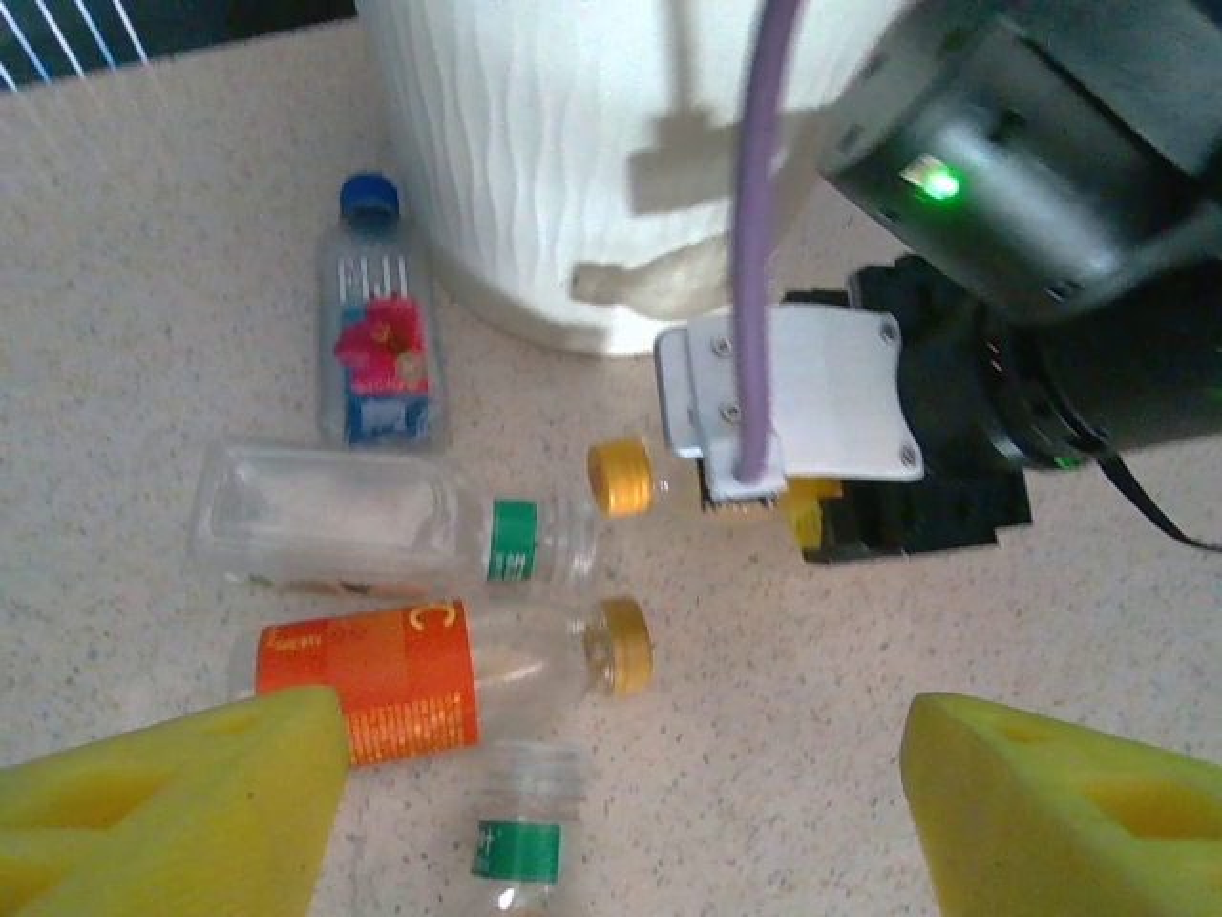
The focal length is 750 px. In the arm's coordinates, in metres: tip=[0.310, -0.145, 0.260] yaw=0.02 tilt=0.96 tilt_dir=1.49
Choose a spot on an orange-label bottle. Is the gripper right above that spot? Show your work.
Orange-label bottle: pixel (396, 663)
Spot straight below the gripper: (542, 805)
Offset right in the image: about -0.057 m
Offset up in the image: about 0.046 m
Image right, in the arm's axes = (cos(yaw), sin(yaw)) = (cos(0.02), sin(0.02)) = (1.000, 0.020)
Image up, in the arm's axes = (-sin(yaw), cos(yaw)) = (-0.020, 1.000)
Move = offset right * image right + offset up * image up = -0.057 * (1.000, 0.020) + 0.046 * (-0.020, 1.000) = (-0.058, 0.045) m
Target = tip + move = (0.310, -0.145) + (-0.058, 0.045) = (0.252, -0.100) m
Length of the move = sqrt((-0.058)^2 + 0.045^2) = 0.073 m
Lined up (within 0.02 m)? 0.073 >= 0.02, so no
